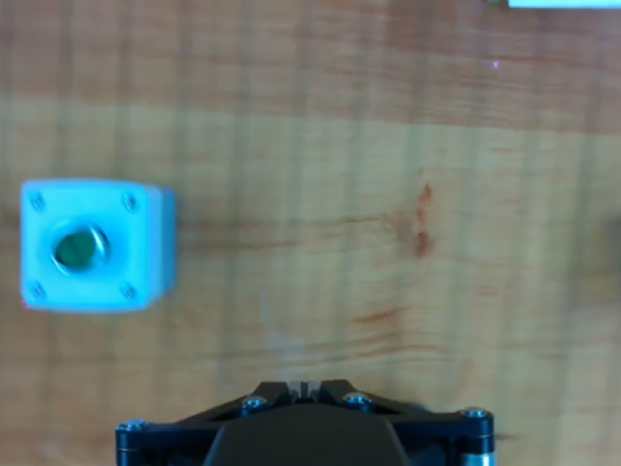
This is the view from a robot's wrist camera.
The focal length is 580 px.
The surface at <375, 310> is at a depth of 42 cm.
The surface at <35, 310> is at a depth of 41 cm.
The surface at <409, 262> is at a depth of 41 cm.
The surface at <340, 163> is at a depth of 41 cm.
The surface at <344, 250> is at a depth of 41 cm.
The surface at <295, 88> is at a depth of 40 cm.
